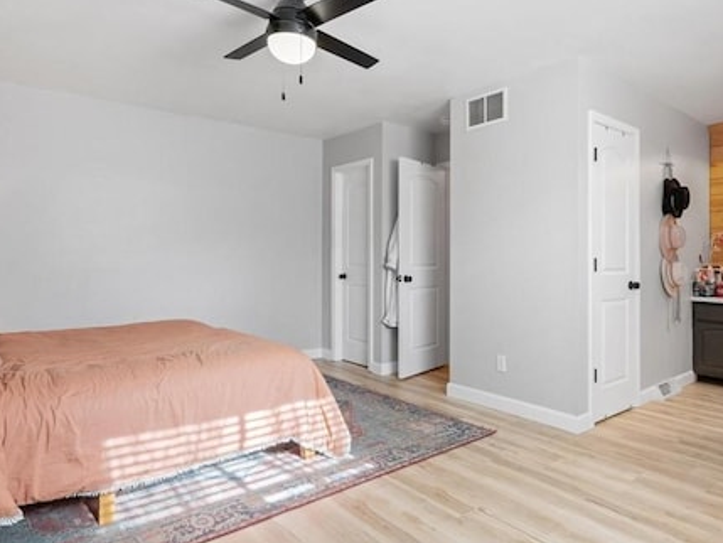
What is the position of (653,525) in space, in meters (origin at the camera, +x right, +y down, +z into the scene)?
(1.27, 1.10, 2.10)

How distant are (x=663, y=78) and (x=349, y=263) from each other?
11.1ft

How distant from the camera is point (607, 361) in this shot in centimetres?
347

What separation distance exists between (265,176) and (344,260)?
120 centimetres

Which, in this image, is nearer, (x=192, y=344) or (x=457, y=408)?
(x=192, y=344)

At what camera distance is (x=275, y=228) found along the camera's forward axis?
5.45 metres

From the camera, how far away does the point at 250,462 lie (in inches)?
116

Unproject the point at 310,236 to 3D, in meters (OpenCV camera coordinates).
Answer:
(-0.54, -0.39, 5.71)

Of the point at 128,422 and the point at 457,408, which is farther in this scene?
the point at 457,408

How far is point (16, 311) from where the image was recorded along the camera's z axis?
418 cm

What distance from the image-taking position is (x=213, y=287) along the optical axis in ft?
16.7

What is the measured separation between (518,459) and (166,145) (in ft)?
13.0

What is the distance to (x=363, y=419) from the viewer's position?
3588 millimetres

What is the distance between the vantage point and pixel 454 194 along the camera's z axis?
13.3 ft

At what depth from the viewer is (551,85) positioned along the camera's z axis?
10.9 feet

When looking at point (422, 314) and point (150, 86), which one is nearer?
point (150, 86)

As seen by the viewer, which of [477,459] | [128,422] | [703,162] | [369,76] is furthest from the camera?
[703,162]

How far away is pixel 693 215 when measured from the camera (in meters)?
4.37

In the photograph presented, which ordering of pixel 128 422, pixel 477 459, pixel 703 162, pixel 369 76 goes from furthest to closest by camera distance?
pixel 703 162 → pixel 369 76 → pixel 477 459 → pixel 128 422

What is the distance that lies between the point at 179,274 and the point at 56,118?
1.57 meters

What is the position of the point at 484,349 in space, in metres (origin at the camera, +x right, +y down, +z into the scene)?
(0.97, 0.61, 3.87)

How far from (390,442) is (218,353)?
118 cm

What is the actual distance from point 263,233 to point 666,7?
402 centimetres
